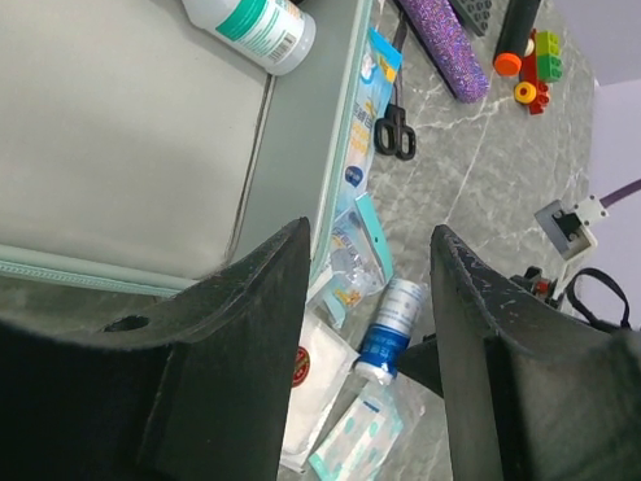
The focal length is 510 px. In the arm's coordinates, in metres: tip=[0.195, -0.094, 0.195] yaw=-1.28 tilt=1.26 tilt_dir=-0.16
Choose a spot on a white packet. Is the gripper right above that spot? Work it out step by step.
White packet: at (327, 357)
Going straight down, the gripper lands at: (91, 235)
Offset right in the picture: about 0.158 m
Offset up in the picture: about -0.081 m
Picture right, in the arm's axes = (cos(yaw), sin(yaw)) = (cos(-1.28), sin(-1.28)) = (0.287, -0.958)
Picture up, in the arm's axes = (-sin(yaw), cos(yaw)) = (0.958, 0.287)
Move = offset right * picture right + offset up * picture up = 0.158 * (0.287, -0.958) + (-0.081) * (0.958, 0.287) = (-0.032, -0.175) m
Target = tip + move = (0.195, -0.094) + (-0.032, -0.175) = (0.163, -0.269) m
Distance to move = sqrt((-0.032)^2 + (-0.175)^2) = 0.178 m
Lined up (within 0.02 m)? 0.178 >= 0.02, so no
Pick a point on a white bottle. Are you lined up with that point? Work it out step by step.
White bottle: at (229, 1)
Going straight down, the gripper lands at: (91, 235)
Offset right in the picture: about 0.039 m
Offset up in the picture: about 0.130 m
Picture right, in the arm's axes = (cos(yaw), sin(yaw)) = (cos(-1.28), sin(-1.28)) = (0.287, -0.958)
Picture up, in the arm's axes = (-sin(yaw), cos(yaw)) = (0.958, 0.287)
Move = offset right * picture right + offset up * picture up = 0.039 * (0.287, -0.958) + 0.130 * (0.958, 0.287) = (0.136, 0.000) m
Target = tip + move = (0.195, -0.094) + (0.136, 0.000) = (0.331, -0.094) m
Distance to move = sqrt(0.136^2 + 0.000^2) = 0.136 m
Lined up (within 0.02 m)? 0.136 >= 0.02, so no
